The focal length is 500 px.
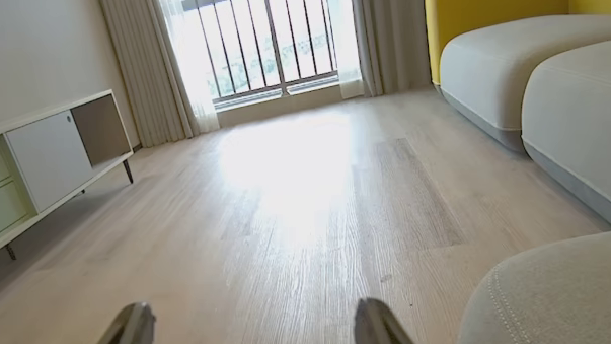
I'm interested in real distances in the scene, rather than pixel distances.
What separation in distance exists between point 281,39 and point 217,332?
2.834 meters

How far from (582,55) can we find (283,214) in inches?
37.32

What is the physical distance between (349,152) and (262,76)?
5.307ft

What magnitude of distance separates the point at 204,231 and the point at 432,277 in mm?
861

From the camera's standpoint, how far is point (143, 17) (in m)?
3.399

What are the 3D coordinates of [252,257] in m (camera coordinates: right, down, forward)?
(-0.153, 0.248, 1.440)

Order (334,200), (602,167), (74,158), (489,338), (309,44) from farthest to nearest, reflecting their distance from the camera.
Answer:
(309,44) → (74,158) → (334,200) → (602,167) → (489,338)

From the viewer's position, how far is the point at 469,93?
212.5cm

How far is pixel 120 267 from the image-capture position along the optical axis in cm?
158.4

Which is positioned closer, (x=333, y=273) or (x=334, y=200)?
(x=333, y=273)

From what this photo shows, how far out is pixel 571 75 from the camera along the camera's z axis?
1.268m

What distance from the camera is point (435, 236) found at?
4.401ft

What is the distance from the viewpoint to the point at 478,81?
1965 mm

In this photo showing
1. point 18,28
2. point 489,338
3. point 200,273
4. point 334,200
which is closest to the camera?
point 489,338

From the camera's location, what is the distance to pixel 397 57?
3.487 meters

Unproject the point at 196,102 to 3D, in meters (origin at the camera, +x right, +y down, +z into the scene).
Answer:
(-0.775, -0.483, 3.574)

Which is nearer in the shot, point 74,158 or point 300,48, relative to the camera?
point 74,158

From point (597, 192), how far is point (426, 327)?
0.493 m

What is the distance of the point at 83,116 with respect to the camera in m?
2.248

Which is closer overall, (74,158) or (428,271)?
(428,271)

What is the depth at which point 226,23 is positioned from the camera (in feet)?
11.784

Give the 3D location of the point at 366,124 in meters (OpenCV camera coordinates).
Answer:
(0.316, -0.245, 2.778)

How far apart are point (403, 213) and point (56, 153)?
4.586 ft
